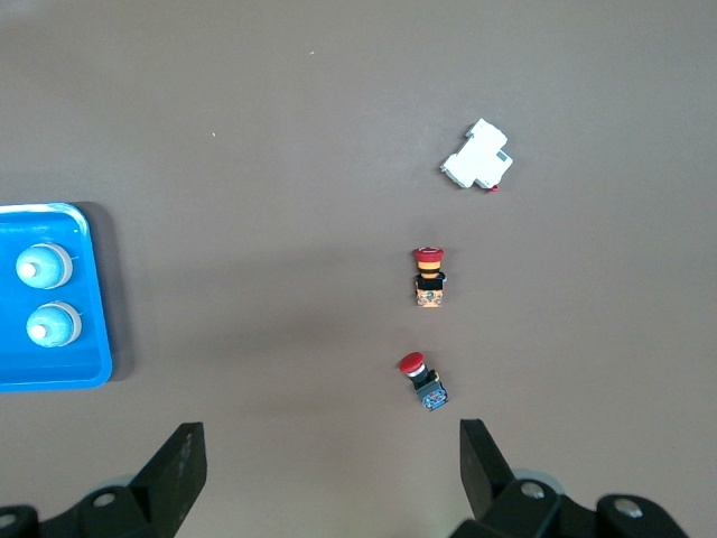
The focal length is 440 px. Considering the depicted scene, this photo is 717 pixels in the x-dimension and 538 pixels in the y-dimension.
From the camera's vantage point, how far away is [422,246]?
596 mm

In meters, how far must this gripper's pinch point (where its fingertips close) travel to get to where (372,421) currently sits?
0.51

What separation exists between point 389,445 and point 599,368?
0.33 m

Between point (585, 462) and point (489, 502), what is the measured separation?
65.2cm

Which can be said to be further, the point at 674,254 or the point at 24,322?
the point at 24,322

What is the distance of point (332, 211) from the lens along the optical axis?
591mm

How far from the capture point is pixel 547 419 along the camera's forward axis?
2.086 feet

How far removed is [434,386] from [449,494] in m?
0.20

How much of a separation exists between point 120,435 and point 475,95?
714 millimetres

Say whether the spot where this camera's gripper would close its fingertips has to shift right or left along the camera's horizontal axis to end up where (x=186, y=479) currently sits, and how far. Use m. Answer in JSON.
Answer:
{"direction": "left", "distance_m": 0.043}

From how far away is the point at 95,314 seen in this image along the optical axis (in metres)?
0.59

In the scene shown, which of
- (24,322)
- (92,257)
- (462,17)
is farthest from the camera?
(24,322)

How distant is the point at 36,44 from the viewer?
0.56 metres

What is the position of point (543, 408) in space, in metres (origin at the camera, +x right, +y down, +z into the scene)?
(0.268, 0.202, 0.633)

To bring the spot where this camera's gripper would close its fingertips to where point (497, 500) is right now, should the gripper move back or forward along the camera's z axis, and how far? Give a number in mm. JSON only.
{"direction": "back", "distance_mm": 59}

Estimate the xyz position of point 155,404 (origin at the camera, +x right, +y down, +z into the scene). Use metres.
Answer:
(-0.311, 0.201, 0.651)

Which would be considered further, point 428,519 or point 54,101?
point 428,519

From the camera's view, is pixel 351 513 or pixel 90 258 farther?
pixel 351 513

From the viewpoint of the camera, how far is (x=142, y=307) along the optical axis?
62.3cm

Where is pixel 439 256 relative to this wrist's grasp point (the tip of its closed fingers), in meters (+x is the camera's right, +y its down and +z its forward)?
(0.114, -0.079, 0.406)

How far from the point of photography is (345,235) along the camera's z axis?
0.60m

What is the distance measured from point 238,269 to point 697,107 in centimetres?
64.2

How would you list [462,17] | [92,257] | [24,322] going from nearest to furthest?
[462,17] < [92,257] < [24,322]

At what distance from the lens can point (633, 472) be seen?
2.119 feet

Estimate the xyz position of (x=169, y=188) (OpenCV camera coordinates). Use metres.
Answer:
(-0.262, -0.112, 0.592)

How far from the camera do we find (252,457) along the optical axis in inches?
26.04

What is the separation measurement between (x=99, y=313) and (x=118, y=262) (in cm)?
7.4
